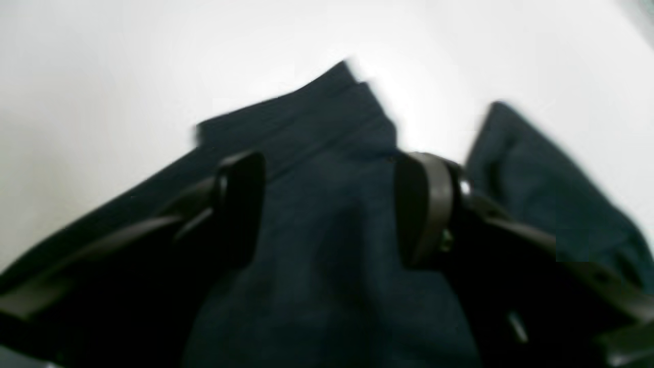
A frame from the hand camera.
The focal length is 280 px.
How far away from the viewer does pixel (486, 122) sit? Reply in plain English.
The range from the camera to pixel (486, 122) is 19.3 cm.
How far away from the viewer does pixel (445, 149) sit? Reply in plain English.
The range from the camera to pixel (445, 149) is 17.9 cm.
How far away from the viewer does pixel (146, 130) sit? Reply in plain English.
The range from the camera to pixel (146, 130) is 13.9 cm.
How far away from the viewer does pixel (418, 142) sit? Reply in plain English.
The range from the camera to pixel (418, 142) is 17.6 cm.
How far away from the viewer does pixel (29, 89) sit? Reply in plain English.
The range from the camera to pixel (29, 89) is 13.0 cm.
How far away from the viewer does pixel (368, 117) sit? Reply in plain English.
The range from the camera to pixel (368, 117) is 17.0 cm.
